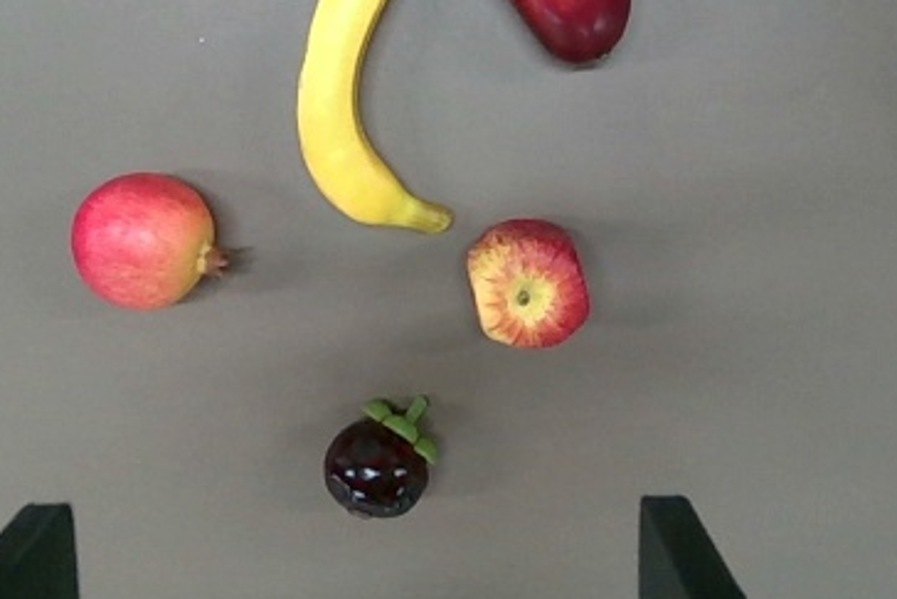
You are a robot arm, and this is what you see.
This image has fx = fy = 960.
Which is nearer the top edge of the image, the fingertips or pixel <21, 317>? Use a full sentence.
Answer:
Pixel <21, 317> is nearer the top of the image than the fingertips.
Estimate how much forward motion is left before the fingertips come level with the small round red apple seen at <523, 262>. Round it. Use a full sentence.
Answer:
Measured along the approach axis, the fingertips are short of the small round red apple seen at <523, 262> by 35 cm.
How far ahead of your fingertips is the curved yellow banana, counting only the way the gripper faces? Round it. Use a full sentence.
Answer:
Only counting the approach direction, the curved yellow banana is forward of the fingertip plane by 38 cm.
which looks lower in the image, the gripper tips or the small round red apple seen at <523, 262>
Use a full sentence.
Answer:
In the image, the gripper tips appear lower than the small round red apple seen at <523, 262>.
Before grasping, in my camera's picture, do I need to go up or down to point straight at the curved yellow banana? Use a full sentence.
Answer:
From the wrist cam's viewpoint, getting the tool on the curved yellow banana means going up.
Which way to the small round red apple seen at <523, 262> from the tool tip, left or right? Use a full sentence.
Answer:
To line up with the small round red apple seen at <523, 262>, the gripper must shift right.
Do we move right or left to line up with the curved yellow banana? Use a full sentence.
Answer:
To line up with the curved yellow banana, the gripper must shift left.
